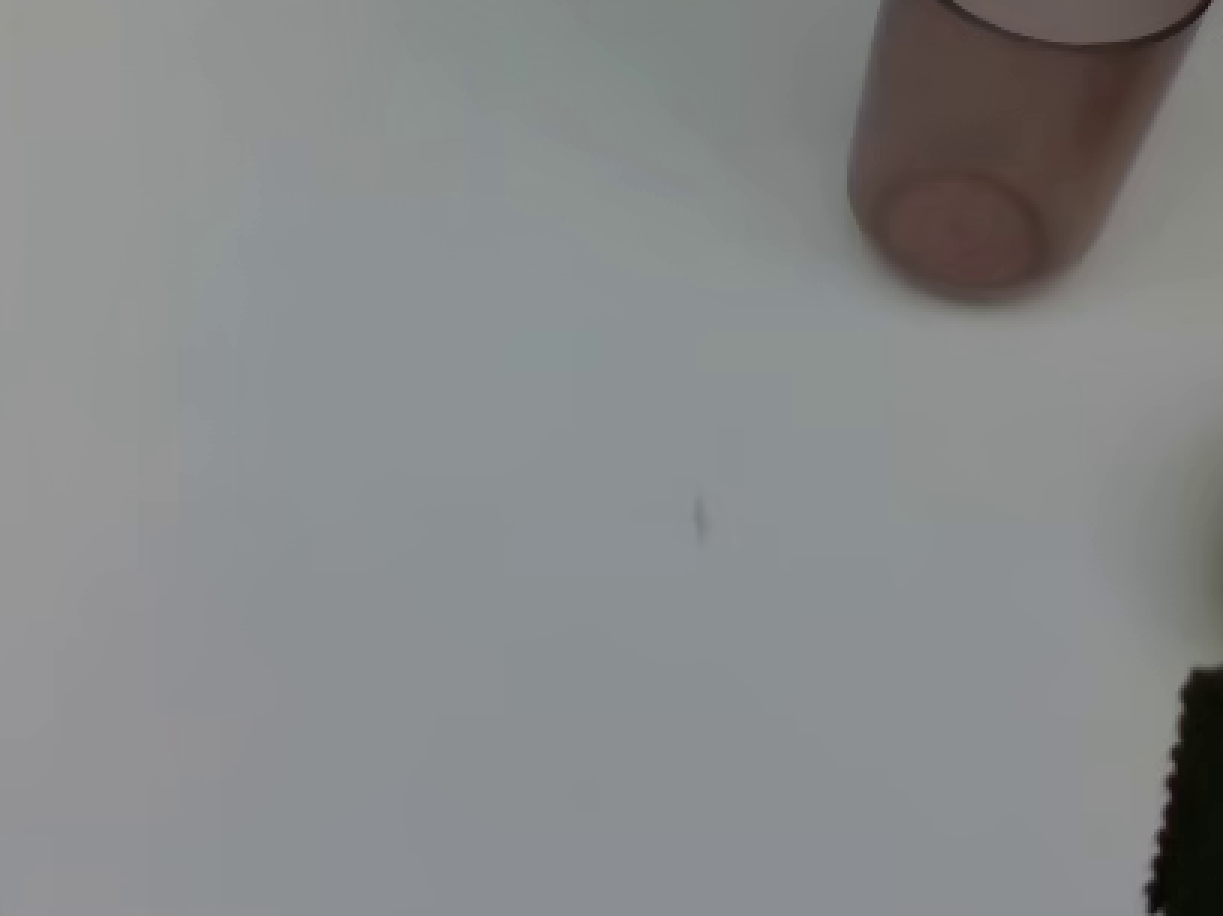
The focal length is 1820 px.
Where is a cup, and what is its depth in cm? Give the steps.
Pixel: (1032, 61)
Endpoints: (880, 1), (1146, 134)
Span in pixels = √((1146 - 880)² + (134 - 1)²) = 297 px
True span ≈ 6.4 cm
Depth = focal length · true span / span in pixels = 1820 · 6.4 / 297 = 39.2 cm
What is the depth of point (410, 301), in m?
0.44
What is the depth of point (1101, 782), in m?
0.37
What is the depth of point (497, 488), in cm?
40.8
